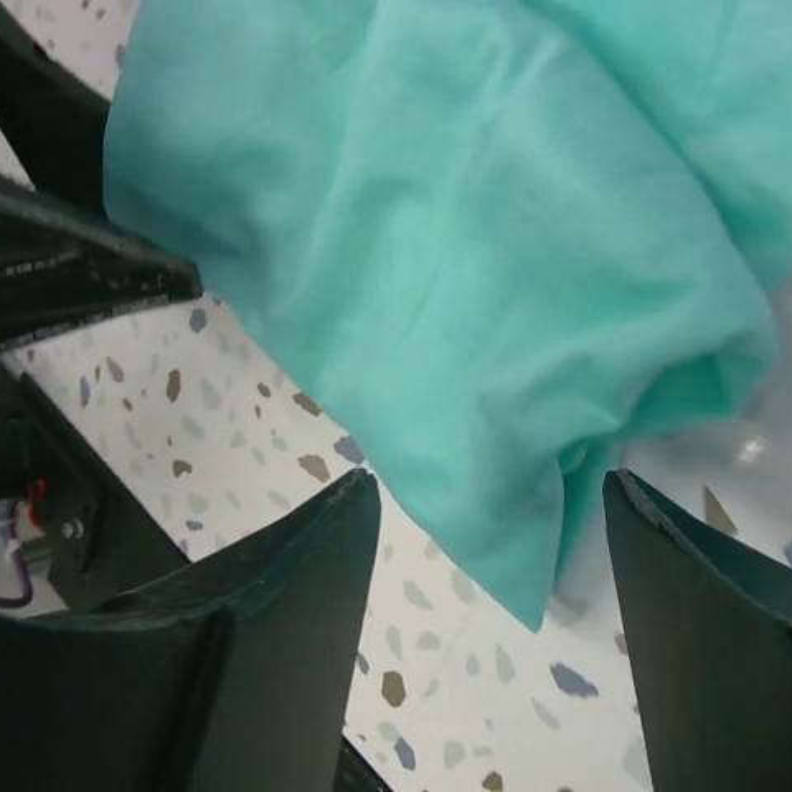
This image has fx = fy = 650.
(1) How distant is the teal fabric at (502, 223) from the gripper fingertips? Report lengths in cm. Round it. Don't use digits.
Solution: eight centimetres
